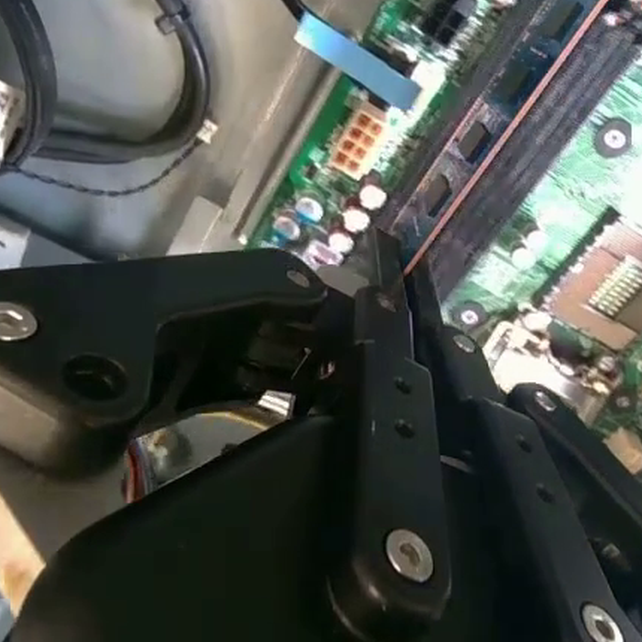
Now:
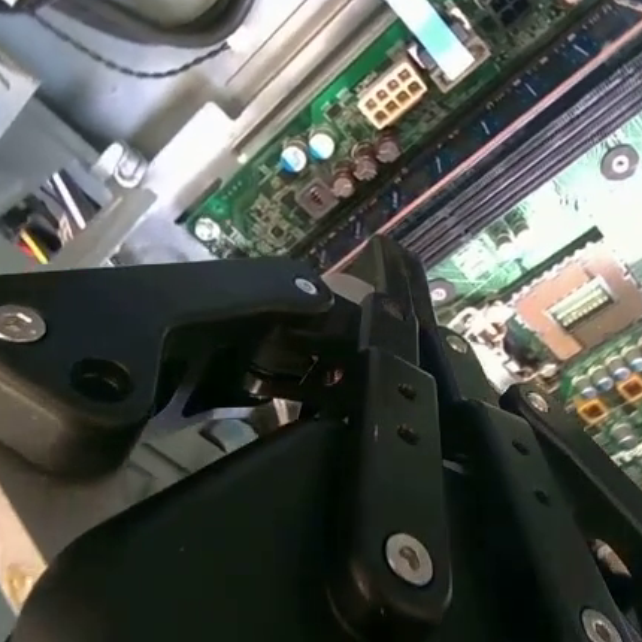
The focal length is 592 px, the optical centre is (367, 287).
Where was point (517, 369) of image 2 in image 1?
[572, 371]
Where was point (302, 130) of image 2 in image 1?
[287, 198]
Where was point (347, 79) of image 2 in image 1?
[315, 139]
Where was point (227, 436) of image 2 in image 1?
hidden
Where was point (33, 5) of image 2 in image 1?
[16, 162]
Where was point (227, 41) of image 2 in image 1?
[198, 136]
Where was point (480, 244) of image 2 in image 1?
[494, 257]
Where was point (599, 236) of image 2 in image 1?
[616, 216]
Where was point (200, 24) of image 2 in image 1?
[170, 128]
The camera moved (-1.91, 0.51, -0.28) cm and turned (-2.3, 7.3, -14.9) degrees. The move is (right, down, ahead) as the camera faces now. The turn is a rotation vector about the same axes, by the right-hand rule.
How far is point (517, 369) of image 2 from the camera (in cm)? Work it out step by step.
Same point in image 1: (572, 371)
Lens distortion: small
Corrected for the turn = (572, 371) rotated by (2.3, -7.3, 14.9) degrees = (466, 383)
Disparity in x = 466 − 517 = -51 px
Pixels from centre = 466 − 367 = 99 px
Depth = (focal length × move right − pixels from centre × move ahead) ÷ disparity = (592 × (-1.91) − 99 × (-0.28)) ÷ (-51) = (-1130.72 − (-27.72)) ÷ (-51) = -1103 ÷ (-51) = 21.6 cm
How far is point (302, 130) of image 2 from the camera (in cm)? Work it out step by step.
Same point in image 1: (287, 198)
Lens distortion: small
Corrected for the turn = (287, 198) rotated by (2.3, -7.3, 14.9) degrees = (238, 143)
Disparity in x = 238 − 302 = -64 px
Pixels from centre = 238 − 367 = -129 px
Depth = (focal length × move right − pixels from centre × move ahead) ÷ disparity = (592 × (-1.91) − (-129) × (-0.28)) ÷ (-64) = (-1130.72 − 36.12) ÷ (-64) = -1166.84 ÷ (-64) = 18.2 cm
